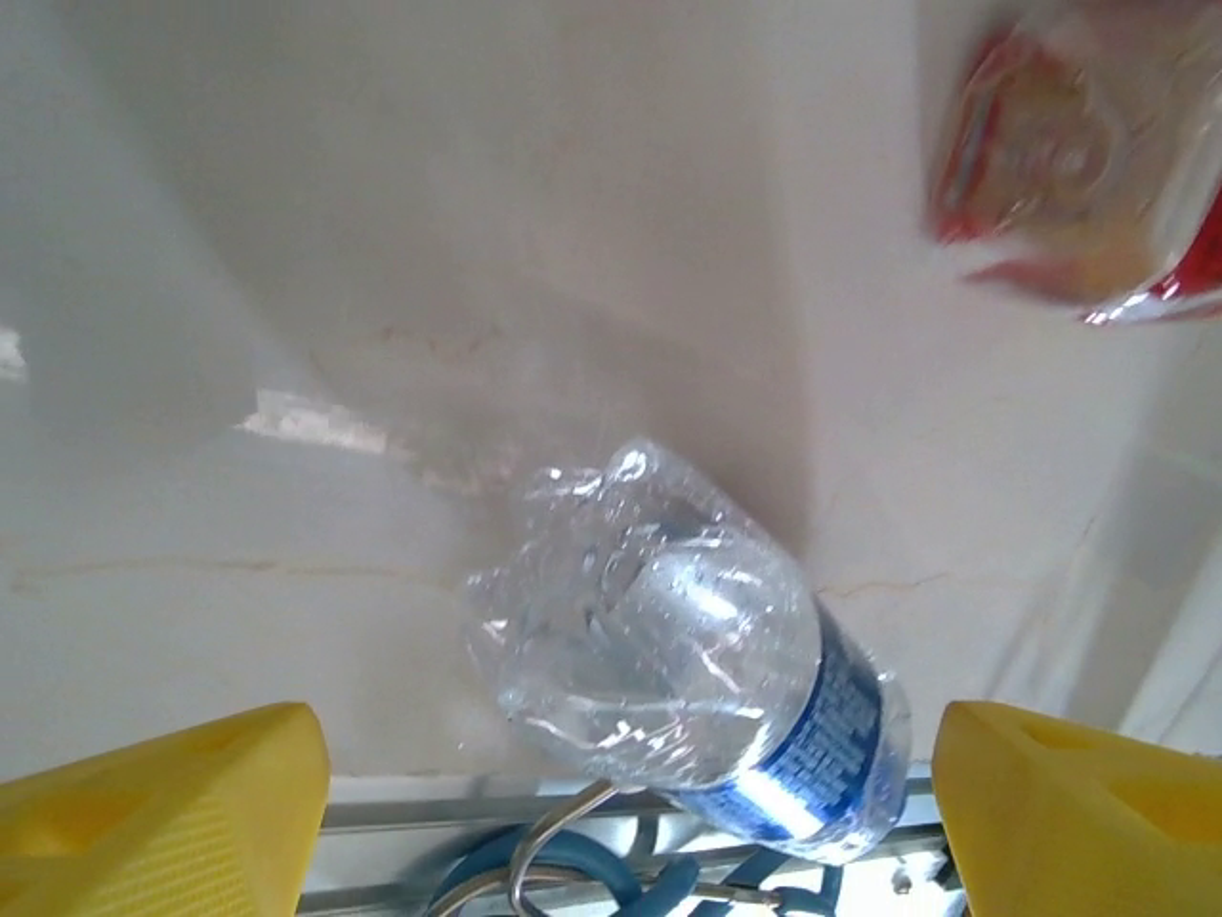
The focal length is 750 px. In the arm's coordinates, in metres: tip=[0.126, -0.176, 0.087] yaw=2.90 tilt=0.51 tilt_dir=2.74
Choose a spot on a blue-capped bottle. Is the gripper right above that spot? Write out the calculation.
Blue-capped bottle: pixel (652, 639)
Going straight down, the gripper lands at: (443, 474)
Gap right in the picture ≈ 0.019 m
Gap up in the picture ≈ -0.014 m
Picture right, in the arm's axes = (cos(yaw), sin(yaw)) = (cos(2.90), sin(2.90)) = (-0.971, 0.239)
Picture up, in the arm's axes = (-sin(yaw), cos(yaw)) = (-0.239, -0.971)
Move = gap right * picture right + gap up * picture up = 0.019 * (-0.971, 0.239) + (-0.014) * (-0.239, -0.971) = (-0.015, 0.018) m
Goal = tip + move = (0.126, -0.176) + (-0.015, 0.018) = (0.111, -0.158) m
Distance to move = sqrt((-0.015)^2 + 0.018^2) = 0.023 m
Lined up (within 0.02 m)? 0.023 >= 0.02, so no
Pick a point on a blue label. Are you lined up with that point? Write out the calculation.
Blue label: pixel (804, 788)
Going straight down, the gripper lands at: (443, 474)
Gap right in the picture ≈ 0.047 m
Gap up in the picture ≈ -0.055 m
Picture right, in the arm's axes = (cos(yaw), sin(yaw)) = (cos(2.90), sin(2.90)) = (-0.971, 0.239)
Picture up, in the arm's axes = (-sin(yaw), cos(yaw)) = (-0.239, -0.971)
Move = gap right * picture right + gap up * picture up = 0.047 * (-0.971, 0.239) + (-0.055) * (-0.239, -0.971) = (-0.032, 0.065) m
Goal = tip + move = (0.126, -0.176) + (-0.032, 0.065) = (0.094, -0.111) m
Distance to move = sqrt((-0.032)^2 + 0.065^2) = 0.072 m
Lined up (within 0.02 m)? 0.072 >= 0.02, so no
